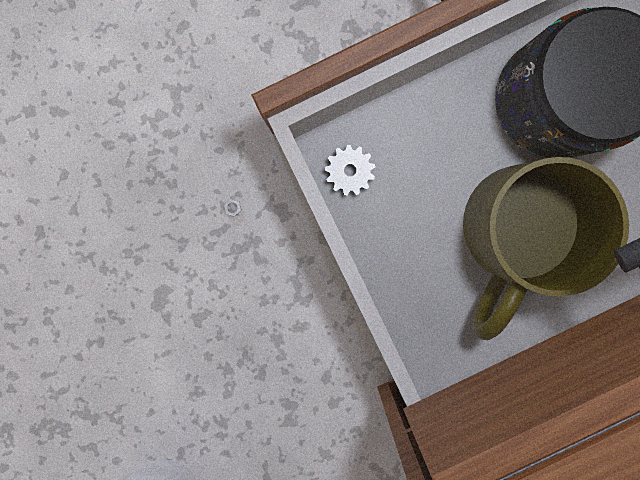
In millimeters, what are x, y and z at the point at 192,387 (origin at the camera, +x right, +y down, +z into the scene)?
(-81, 94, 668)

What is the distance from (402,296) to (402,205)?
57mm

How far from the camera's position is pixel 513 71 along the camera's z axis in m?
0.59

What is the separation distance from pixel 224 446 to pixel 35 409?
0.12 m

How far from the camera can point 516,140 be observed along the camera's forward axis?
0.64 meters

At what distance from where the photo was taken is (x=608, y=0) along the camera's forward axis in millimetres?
650

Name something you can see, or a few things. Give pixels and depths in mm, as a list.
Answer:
- mug (542,234): 651 mm
- jar (574,85): 532 mm

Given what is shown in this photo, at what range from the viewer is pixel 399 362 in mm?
551

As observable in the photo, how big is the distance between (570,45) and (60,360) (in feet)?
1.20

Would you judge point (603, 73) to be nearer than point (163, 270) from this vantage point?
Yes

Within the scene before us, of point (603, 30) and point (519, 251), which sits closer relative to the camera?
point (603, 30)

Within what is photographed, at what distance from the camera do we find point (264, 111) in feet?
1.71

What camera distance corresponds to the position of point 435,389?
2.158 feet

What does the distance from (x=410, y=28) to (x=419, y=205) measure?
0.16 meters

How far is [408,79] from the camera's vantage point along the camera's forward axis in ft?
2.05

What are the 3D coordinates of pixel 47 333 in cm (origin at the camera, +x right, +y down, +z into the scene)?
(-17.3, 5.9, 66.7)

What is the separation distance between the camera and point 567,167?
576mm
